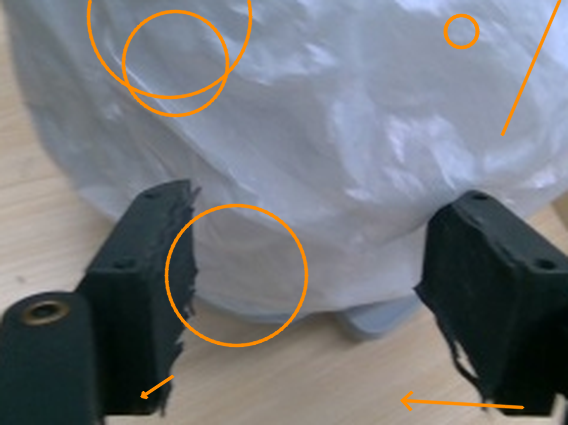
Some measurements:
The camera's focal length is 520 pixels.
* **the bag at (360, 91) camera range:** 0.087 meters
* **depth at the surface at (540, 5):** 0.089 meters
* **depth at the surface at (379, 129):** 0.090 meters
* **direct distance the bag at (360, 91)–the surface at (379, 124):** 0.007 meters
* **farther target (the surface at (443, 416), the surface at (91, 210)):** The surface at (91, 210)
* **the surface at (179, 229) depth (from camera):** 0.083 meters
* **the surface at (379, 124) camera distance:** 0.089 meters
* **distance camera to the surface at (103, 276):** 0.069 meters
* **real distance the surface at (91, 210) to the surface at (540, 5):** 0.271 meters
